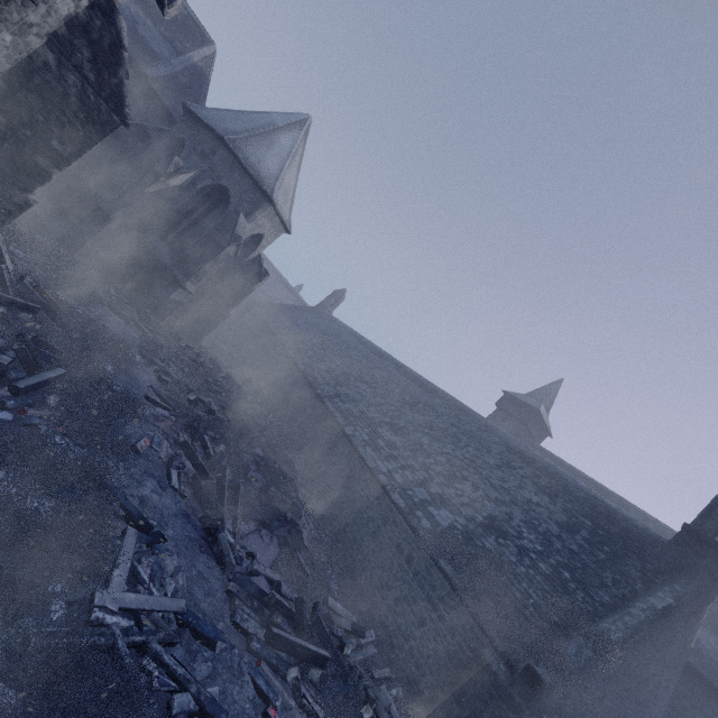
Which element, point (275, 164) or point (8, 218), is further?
point (275, 164)

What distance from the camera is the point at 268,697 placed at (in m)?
5.77

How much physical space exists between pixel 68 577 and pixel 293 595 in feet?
15.2

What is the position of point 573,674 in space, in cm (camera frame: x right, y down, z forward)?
(468, 689, 783)

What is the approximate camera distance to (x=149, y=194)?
1372 cm

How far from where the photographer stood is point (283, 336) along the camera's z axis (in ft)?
106

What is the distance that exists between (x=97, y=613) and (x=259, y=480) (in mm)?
6630

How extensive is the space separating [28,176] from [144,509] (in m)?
7.11

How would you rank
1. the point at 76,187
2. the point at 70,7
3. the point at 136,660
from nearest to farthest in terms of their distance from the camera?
the point at 136,660 < the point at 70,7 < the point at 76,187

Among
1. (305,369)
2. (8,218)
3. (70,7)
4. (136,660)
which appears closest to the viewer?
(136,660)

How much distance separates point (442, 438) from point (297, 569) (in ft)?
35.7

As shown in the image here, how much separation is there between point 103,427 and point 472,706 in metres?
9.85

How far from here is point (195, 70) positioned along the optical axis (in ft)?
61.3

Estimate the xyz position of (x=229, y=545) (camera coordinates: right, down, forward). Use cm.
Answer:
(-288, 415, 798)

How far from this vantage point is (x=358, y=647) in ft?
28.7

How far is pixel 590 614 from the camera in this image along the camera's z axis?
9711 mm

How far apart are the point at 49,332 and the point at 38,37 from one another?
5.45 meters

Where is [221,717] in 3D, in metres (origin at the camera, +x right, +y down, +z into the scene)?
(-1.84, 4.79, 4.80)

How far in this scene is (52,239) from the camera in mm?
12836

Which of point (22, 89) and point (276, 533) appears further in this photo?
point (276, 533)

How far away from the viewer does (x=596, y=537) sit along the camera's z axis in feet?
41.5

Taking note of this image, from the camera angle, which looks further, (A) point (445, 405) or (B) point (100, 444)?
(A) point (445, 405)

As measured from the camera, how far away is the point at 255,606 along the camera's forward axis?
704 centimetres
